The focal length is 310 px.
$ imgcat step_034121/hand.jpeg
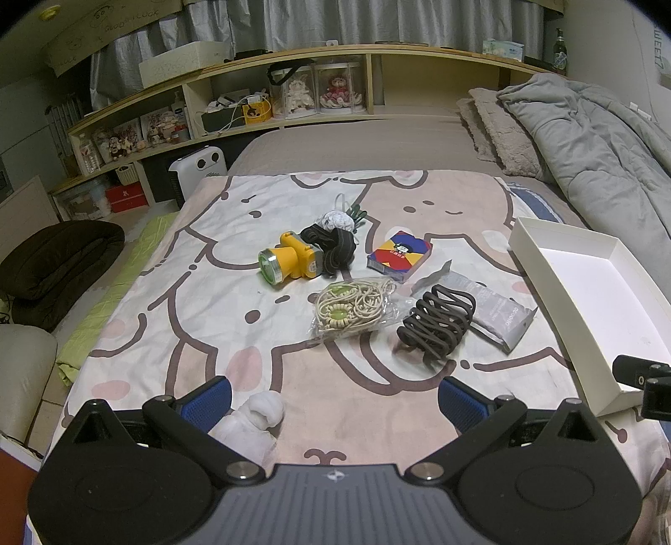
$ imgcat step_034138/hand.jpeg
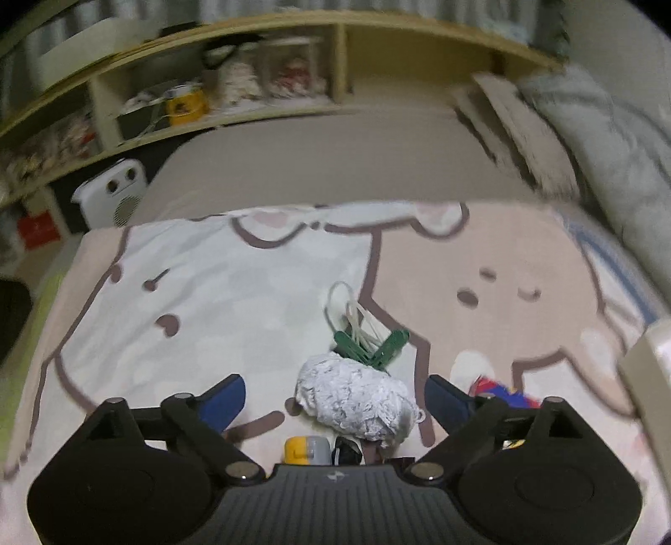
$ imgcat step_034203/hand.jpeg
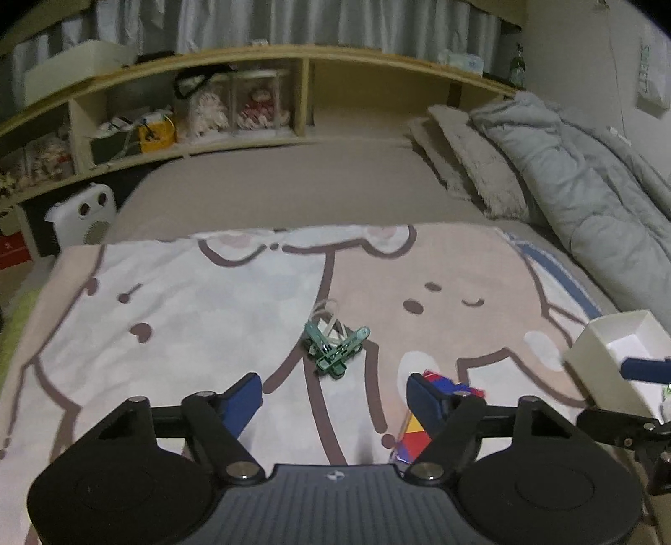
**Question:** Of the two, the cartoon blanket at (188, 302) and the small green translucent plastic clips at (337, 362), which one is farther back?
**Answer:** cartoon blanket

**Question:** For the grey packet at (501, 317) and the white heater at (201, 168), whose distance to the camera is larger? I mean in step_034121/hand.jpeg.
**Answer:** white heater

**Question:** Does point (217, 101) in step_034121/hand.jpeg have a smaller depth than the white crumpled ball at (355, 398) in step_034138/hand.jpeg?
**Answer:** No

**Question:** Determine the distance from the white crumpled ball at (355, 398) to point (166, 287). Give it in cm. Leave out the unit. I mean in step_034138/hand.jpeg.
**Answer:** 22.1

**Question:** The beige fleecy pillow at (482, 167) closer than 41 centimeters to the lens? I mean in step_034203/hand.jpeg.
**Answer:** No

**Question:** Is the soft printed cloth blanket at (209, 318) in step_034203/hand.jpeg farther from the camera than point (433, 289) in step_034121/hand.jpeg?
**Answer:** No

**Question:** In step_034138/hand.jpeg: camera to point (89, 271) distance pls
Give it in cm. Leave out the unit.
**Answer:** 28.3

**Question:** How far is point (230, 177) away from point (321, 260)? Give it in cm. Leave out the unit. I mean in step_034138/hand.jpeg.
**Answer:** 29.4

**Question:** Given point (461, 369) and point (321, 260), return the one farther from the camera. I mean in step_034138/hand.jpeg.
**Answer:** point (321, 260)

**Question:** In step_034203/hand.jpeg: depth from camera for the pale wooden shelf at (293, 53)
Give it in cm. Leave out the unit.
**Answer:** 62.4

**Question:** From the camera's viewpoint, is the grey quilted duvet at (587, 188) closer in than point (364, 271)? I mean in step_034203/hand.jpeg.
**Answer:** No

